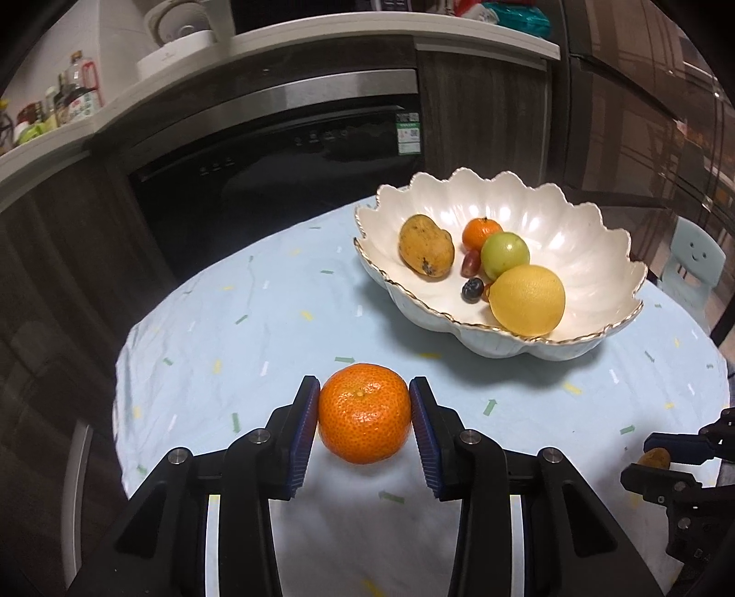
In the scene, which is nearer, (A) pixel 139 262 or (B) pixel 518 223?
(B) pixel 518 223

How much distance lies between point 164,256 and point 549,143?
931 millimetres

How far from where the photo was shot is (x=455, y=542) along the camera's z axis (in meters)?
0.11

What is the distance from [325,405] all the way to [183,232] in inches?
22.21

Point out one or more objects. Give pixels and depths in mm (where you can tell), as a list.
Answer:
- white scalloped bowl (593, 257): 227 mm
- mango (425, 245): 251 mm
- pale blue chair (693, 261)
- orange mandarin (364, 413): 104 mm
- yellow lemon (527, 299): 175 mm
- green fruit (504, 254): 222 mm

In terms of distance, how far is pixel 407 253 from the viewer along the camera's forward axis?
26.4 cm

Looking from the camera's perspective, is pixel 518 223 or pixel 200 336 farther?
pixel 518 223

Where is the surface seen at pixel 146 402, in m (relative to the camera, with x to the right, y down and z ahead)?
(-0.199, 0.082, 0.192)

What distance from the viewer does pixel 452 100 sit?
405 millimetres

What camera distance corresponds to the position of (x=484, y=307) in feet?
0.76

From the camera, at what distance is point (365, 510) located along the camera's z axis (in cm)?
13.6

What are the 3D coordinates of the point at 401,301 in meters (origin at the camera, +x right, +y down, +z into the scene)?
(0.024, -0.007, 0.179)

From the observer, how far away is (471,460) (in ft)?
0.23

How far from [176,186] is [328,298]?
1.408 feet

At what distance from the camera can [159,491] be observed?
0.166ft

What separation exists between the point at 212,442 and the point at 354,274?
209 mm

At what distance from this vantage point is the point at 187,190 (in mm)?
433
